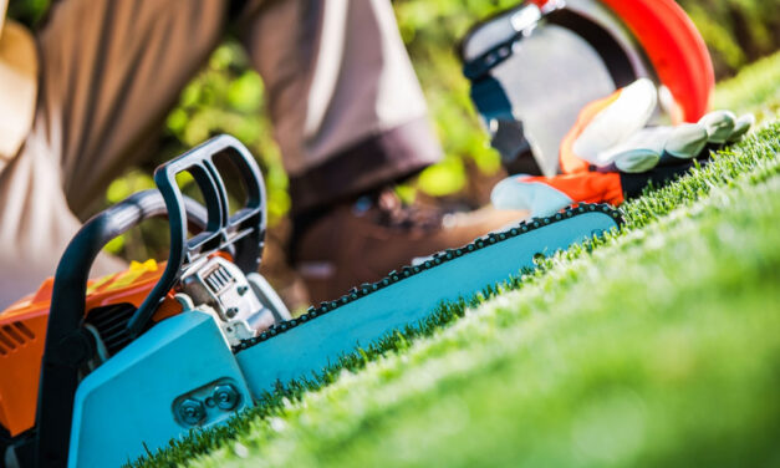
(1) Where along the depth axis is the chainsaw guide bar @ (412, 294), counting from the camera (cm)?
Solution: 105.5
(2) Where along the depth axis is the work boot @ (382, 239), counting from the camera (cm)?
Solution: 160.8
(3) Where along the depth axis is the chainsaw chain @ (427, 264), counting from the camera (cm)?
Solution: 105.2
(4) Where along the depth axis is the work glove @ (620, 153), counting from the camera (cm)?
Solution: 115.6
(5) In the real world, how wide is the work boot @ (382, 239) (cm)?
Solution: 9.7
